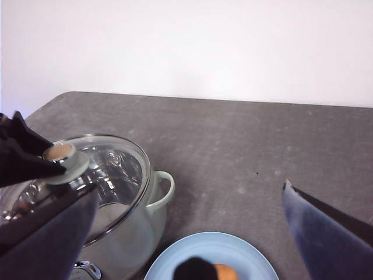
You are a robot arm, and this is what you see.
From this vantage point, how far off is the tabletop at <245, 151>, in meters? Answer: 0.614m.
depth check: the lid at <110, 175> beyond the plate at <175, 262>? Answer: Yes.
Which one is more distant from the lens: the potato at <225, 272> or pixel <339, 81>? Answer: Pixel <339, 81>.
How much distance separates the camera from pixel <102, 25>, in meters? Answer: 0.789m.
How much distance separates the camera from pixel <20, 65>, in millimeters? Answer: 1003mm.
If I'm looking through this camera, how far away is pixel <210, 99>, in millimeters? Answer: 821mm.
